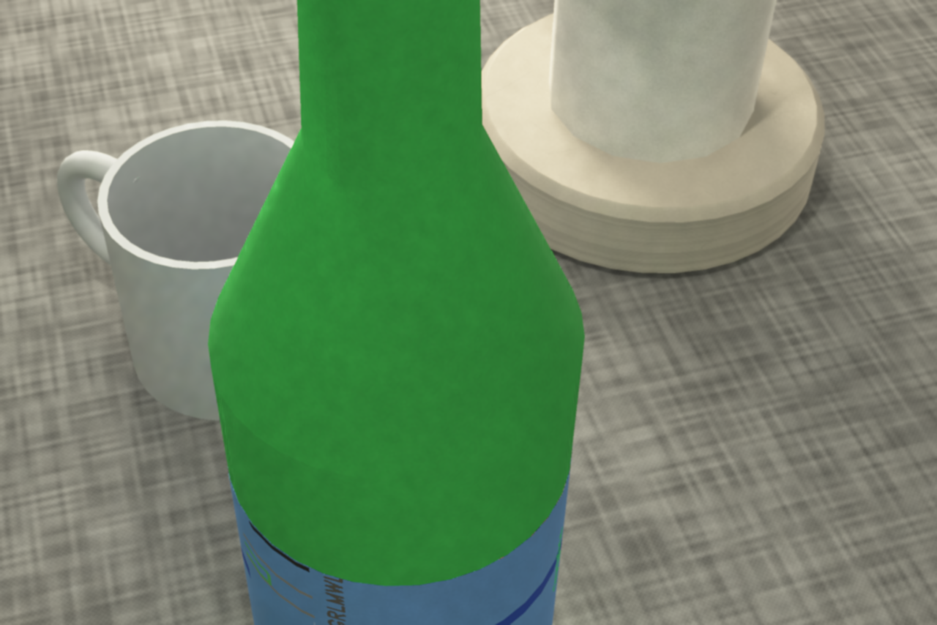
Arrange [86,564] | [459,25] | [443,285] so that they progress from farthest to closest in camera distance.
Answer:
[86,564]
[443,285]
[459,25]

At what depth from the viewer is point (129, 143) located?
61.5cm

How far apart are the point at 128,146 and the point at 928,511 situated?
0.354 metres

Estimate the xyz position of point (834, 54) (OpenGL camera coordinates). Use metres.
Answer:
(0.170, 0.120, -0.667)

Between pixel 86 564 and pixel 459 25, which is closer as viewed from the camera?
pixel 459 25

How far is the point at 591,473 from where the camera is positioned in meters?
0.499

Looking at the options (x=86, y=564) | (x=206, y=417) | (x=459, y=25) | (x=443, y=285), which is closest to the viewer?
(x=459, y=25)

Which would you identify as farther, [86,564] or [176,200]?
[176,200]

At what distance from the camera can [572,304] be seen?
288 millimetres

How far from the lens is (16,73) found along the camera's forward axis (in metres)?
0.646

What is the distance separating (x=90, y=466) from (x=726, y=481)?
0.721 feet

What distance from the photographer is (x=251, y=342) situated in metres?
0.269

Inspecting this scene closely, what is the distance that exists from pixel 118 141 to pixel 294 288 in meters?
0.383

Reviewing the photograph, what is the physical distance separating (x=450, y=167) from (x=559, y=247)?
0.324 metres

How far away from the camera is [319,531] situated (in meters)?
0.283

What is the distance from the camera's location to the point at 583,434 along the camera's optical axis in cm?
51.1

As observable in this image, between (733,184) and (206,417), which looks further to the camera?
(733,184)

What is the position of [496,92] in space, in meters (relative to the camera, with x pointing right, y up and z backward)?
(0.011, 0.090, -0.587)

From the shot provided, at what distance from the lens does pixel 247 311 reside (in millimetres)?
269

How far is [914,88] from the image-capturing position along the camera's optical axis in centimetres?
65.1

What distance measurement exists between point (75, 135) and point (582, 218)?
0.742 ft

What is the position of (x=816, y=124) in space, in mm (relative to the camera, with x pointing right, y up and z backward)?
(140, 76, -577)

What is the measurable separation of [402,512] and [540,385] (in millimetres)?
36
